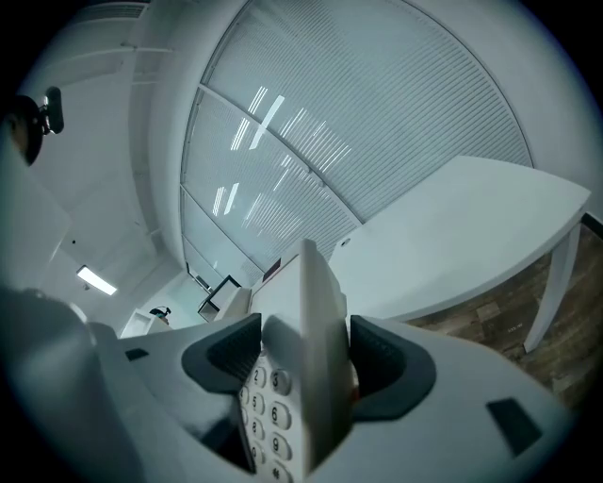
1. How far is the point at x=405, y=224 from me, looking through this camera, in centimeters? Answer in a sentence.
By my estimate, the point at x=405, y=224 is 44.5 cm from the camera.
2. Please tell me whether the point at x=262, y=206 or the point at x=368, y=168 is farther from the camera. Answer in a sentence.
Ranking the point at x=262, y=206 and the point at x=368, y=168 by depth, the farther comes out as the point at x=262, y=206.
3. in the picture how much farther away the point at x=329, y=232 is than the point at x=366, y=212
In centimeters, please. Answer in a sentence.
The difference in camera distance, the point at x=329, y=232 minus the point at x=366, y=212, is 15.3 cm.
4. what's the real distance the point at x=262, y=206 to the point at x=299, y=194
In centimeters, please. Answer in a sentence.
Going straight from the point at x=262, y=206 to the point at x=299, y=194 covers 32.4 cm.
